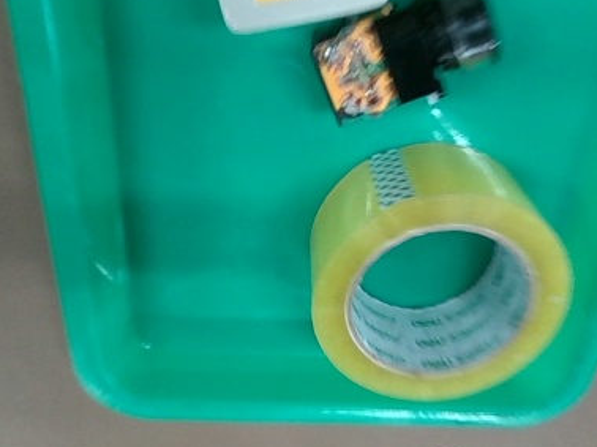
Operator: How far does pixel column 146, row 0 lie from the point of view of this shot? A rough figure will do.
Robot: The camera is 0.24 meters from pixel column 146, row 0.
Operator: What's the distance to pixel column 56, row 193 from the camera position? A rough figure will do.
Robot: About 0.26 meters from the camera.
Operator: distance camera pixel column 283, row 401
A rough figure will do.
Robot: Roughly 0.32 meters.
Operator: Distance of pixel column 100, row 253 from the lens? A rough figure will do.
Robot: It's about 0.28 meters away.
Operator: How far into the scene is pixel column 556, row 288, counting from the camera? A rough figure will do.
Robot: About 0.26 meters.
